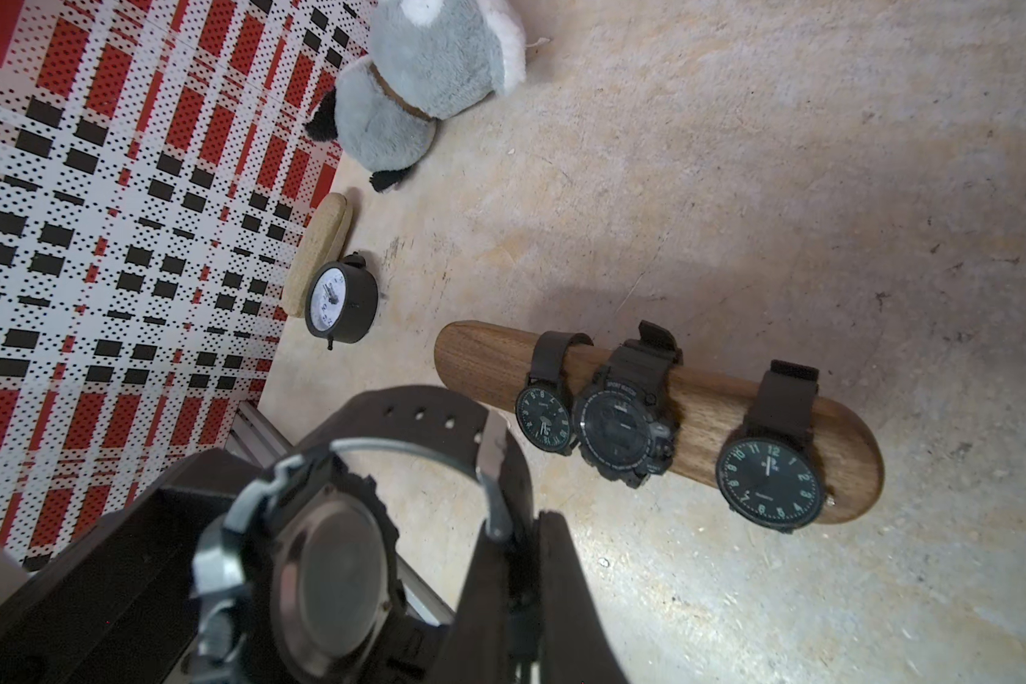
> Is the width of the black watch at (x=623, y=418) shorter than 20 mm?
No.
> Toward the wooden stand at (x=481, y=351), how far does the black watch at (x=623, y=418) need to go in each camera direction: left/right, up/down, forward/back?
Left: 78 mm, up: 25 mm, forward: 72 mm.
